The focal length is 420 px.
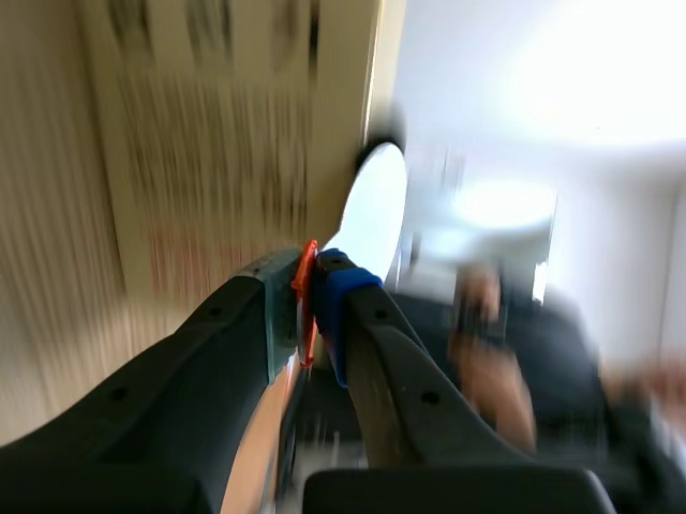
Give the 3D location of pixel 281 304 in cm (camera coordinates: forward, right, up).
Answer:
(10.6, -1.7, -1.3)

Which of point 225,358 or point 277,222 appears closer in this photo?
point 225,358

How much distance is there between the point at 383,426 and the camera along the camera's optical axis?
6.9 centimetres

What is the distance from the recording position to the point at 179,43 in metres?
0.136

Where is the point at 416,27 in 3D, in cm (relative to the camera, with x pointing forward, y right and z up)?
(175.1, 28.2, 95.9)

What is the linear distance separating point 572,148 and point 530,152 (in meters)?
0.261

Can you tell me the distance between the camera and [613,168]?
2.636m

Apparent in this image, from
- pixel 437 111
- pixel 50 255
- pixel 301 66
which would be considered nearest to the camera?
pixel 301 66

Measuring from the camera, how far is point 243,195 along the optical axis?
15.8cm

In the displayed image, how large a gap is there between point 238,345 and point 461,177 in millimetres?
2840

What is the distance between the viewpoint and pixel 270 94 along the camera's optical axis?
13.8 cm

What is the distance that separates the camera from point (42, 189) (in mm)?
144

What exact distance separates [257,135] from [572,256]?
2.862 m

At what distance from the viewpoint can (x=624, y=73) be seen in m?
1.742

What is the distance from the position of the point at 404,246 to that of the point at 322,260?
9.039ft

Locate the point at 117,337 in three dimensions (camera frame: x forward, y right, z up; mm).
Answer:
(203, -113, -41)

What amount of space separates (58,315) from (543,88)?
224.8 cm

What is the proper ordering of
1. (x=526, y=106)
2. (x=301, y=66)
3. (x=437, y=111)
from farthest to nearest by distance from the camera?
(x=437, y=111)
(x=526, y=106)
(x=301, y=66)

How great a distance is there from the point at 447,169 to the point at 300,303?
2.807m

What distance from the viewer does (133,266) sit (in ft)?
0.609

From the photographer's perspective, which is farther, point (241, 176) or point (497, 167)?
point (497, 167)

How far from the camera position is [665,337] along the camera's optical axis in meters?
2.456
